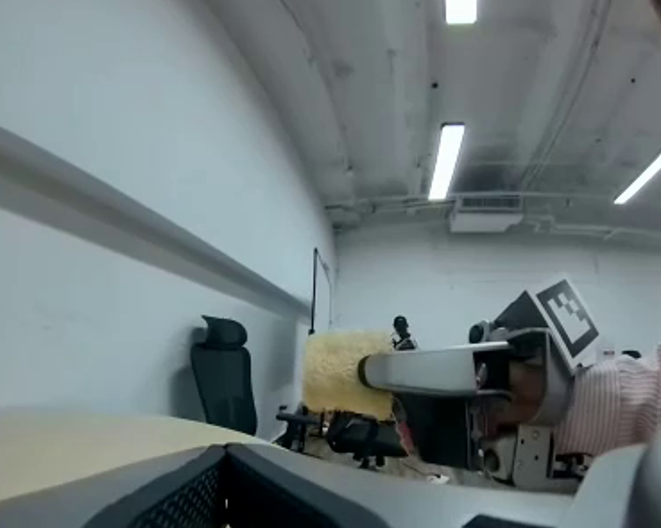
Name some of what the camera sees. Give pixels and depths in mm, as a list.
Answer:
- sponge (335, 373): 203 mm

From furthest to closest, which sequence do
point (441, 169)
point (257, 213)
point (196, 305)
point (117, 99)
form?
point (441, 169)
point (257, 213)
point (196, 305)
point (117, 99)

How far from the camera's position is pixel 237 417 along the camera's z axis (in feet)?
3.69

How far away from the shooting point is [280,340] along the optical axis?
2.27m

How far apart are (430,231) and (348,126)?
2196 millimetres

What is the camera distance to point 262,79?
1.99m

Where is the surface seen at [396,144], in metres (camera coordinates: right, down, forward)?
(0.764, -1.300, 3.059)

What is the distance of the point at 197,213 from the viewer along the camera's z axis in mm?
1062

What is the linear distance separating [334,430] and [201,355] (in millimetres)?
1082

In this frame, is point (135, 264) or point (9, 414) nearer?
point (9, 414)

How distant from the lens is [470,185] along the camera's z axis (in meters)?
3.62

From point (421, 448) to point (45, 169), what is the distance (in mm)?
978

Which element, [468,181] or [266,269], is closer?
[266,269]

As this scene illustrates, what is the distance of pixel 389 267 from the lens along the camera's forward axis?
4.25 m

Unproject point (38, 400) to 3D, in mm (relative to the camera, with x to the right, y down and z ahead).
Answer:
(-778, 365, 390)

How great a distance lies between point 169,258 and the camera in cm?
103.4

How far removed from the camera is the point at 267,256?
1.78m

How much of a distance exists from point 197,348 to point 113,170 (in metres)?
0.77
